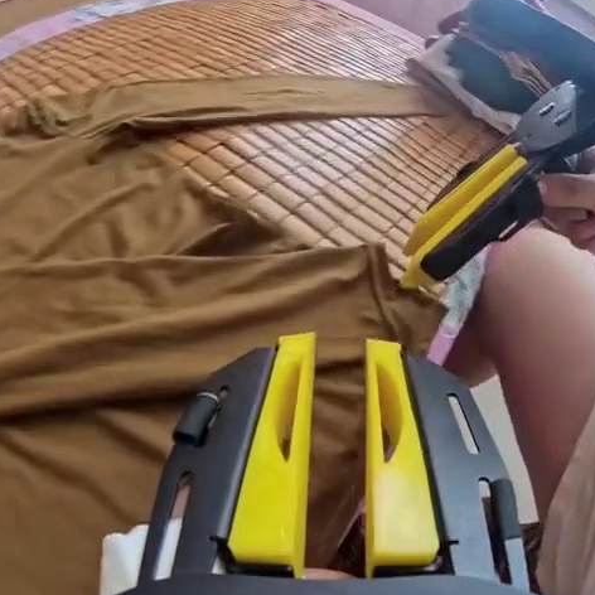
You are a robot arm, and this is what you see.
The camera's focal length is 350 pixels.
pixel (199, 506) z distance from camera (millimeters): 65
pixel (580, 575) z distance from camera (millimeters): 153
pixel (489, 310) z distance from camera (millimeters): 381
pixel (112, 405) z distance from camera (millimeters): 214
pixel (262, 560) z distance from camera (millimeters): 56
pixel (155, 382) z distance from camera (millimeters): 227
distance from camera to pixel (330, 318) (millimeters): 283
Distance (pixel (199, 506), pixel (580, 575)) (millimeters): 292
